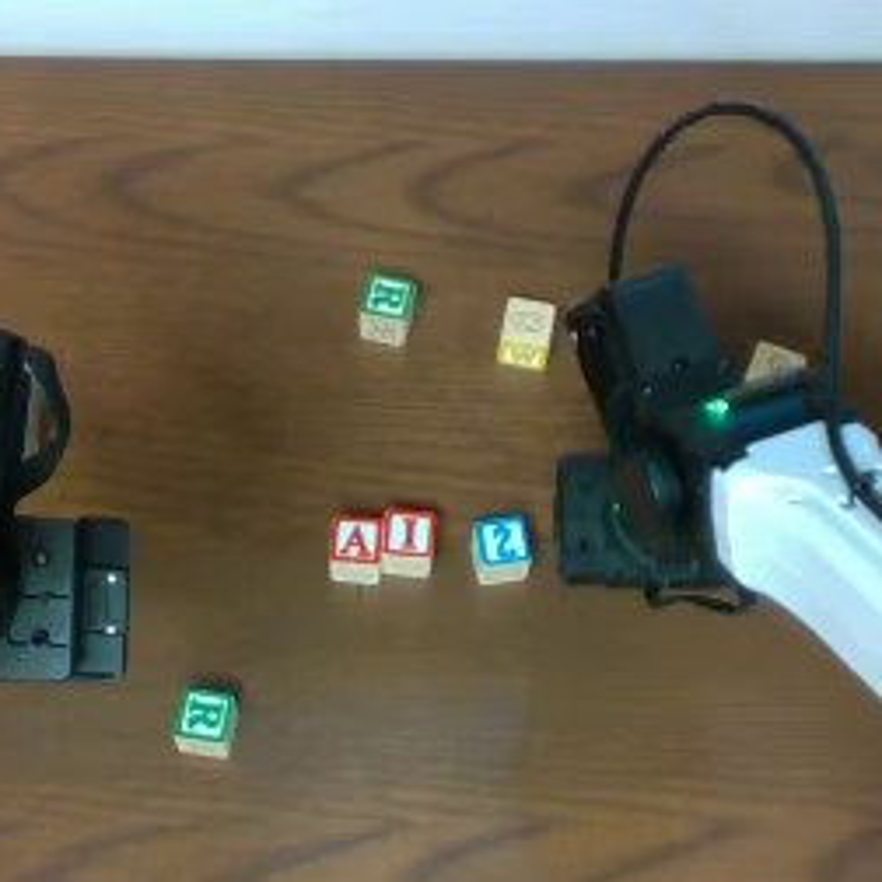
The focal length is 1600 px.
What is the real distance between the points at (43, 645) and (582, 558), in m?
0.314
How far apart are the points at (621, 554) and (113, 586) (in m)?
0.293
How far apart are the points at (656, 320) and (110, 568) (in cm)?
26.6
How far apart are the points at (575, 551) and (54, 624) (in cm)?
30.8
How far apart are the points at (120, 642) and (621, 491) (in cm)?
27.1
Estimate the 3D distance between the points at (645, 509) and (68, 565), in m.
0.241
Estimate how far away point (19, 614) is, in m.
0.623
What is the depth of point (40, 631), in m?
0.624
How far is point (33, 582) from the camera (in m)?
0.623
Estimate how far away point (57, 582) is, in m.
0.623
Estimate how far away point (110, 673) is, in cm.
64.6
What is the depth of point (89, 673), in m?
0.646
